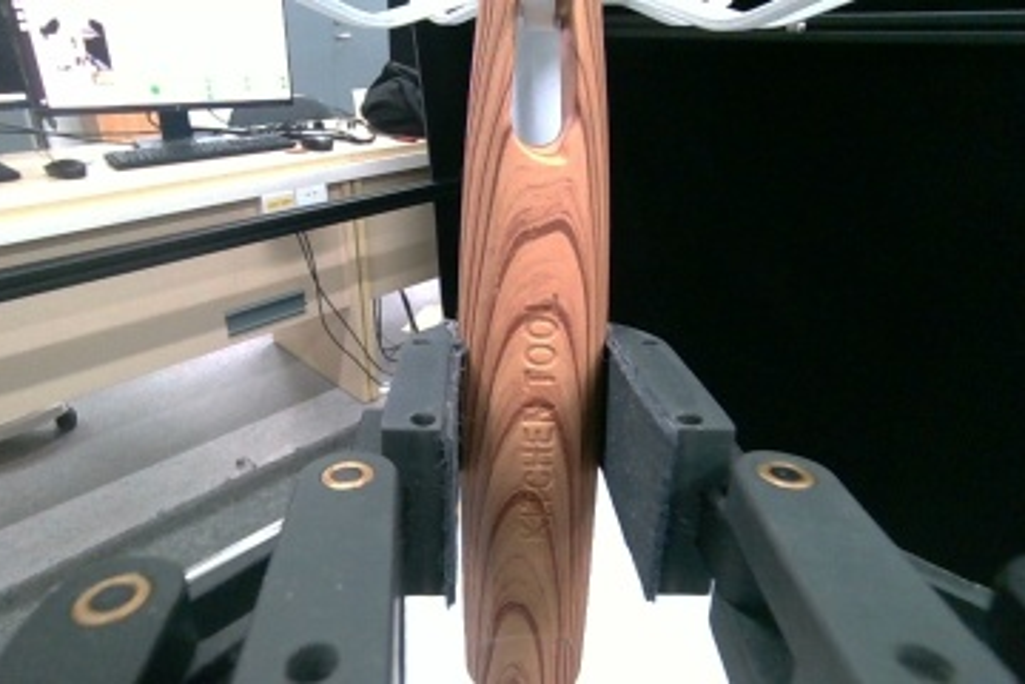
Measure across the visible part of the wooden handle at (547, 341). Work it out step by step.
Real span ≈ 2.2 cm
Endpoints: (465, 341), (602, 341)
Span in the image = 602 − 465 = 137 px
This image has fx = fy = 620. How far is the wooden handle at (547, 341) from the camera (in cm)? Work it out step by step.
Distance = focal length × real span / span in the image = 620 × 2.2 / 137 = 10.0 cm
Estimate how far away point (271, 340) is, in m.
2.156
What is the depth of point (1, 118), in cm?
151.5
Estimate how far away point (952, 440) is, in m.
0.914
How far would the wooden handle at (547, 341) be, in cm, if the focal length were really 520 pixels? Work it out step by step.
Distance = focal length × real span / span in the image = 520 × 2.2 / 137 = 8.4 cm
